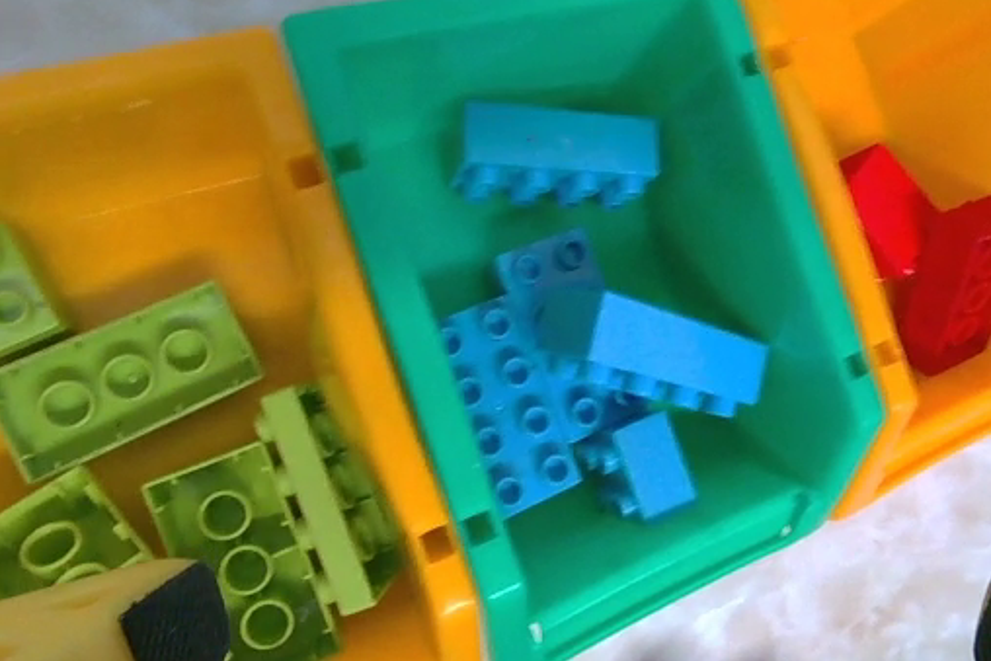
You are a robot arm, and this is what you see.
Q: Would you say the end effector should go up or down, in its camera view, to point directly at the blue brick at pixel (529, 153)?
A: up
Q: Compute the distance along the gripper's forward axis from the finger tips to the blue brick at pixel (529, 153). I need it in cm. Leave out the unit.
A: 16.5
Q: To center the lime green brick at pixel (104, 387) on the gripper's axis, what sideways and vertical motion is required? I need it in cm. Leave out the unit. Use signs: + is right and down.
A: [-13.5, 3.5]
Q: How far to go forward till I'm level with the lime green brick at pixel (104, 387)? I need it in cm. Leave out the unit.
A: 11.0
